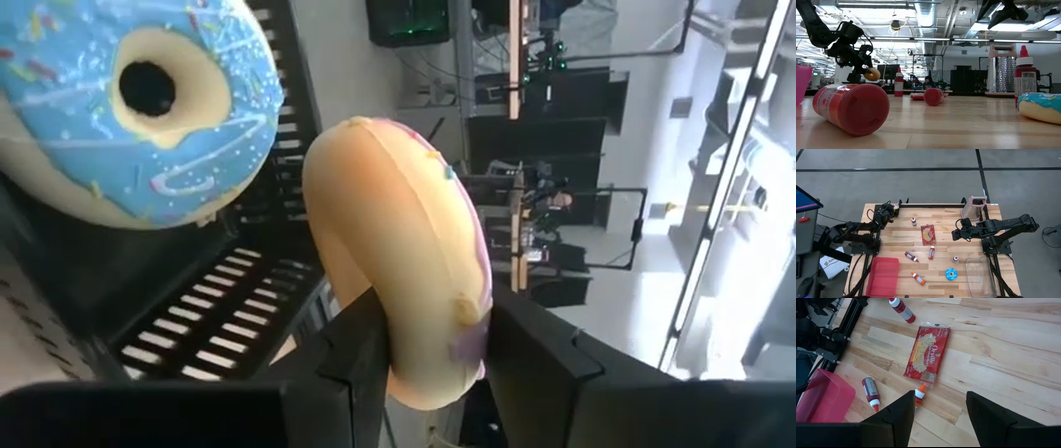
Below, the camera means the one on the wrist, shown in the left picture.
Tell me the distance from the camera to the black rack at (211, 330).
1: 0.05 m 2: 0.15 m 3: 0.03 m 4: 0.09 m
Answer: 2
Answer this for the image: the spot at pixel (64, 244) closer to the camera than the spot at pixel (762, 281)?
1: Yes 2: No
Answer: 1
The spot at pixel (441, 108) or the spot at pixel (220, 72), farther from camera?
1: the spot at pixel (220, 72) 2: the spot at pixel (441, 108)
Answer: 2
What's the camera's distance to the spot at pixel (436, 426)?
1: 1.88 m 2: 0.89 m 3: 3.97 m
Answer: 3
Find the distance between the spot at pixel (284, 250) and the camera.
1: 0.18 m 2: 0.09 m
Answer: 1
Say the depth of the spot at pixel (444, 32).
1: 0.73 m 2: 4.20 m 3: 1.31 m 4: 2.34 m
Answer: 4
Checking: how far is the spot at pixel (284, 250) from the spot at pixel (444, 32)?
1: 2.47 m 2: 1.33 m 3: 0.72 m
Answer: 1
What distance is there between the black rack at (211, 330) and the spot at pixel (436, 426)?
1: 7.50 m 2: 4.29 m
Answer: 2
